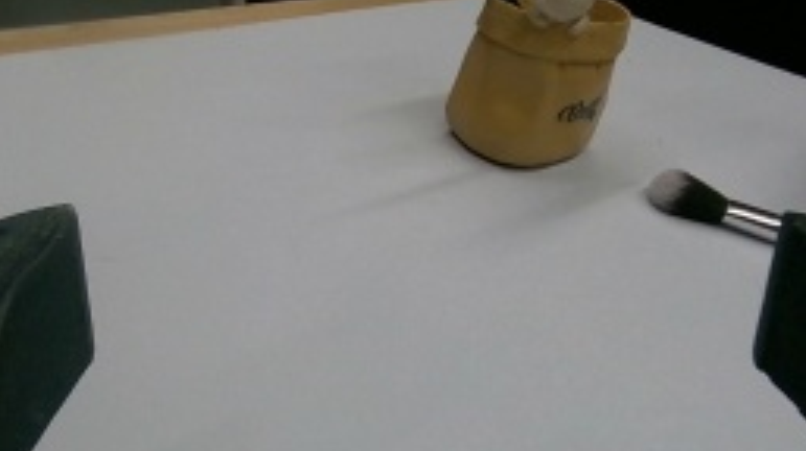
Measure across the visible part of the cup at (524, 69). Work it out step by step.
Real size ≈ 7.6 cm
Edges: (470, 49), (607, 101)
Apparent size = sqrt((607 - 470)^2 + (101 - 49)^2) = 147 px
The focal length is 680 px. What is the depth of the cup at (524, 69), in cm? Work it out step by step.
Depth = focal length * real size / apparent size = 680 * 7.6 / 147 = 35.2 cm
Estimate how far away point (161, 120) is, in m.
0.351
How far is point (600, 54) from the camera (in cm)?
32.7
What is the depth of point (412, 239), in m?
0.287
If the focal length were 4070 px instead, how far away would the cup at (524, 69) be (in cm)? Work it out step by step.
Depth = focal length * real size / apparent size = 4070 * 7.6 / 147 = 210.4 cm
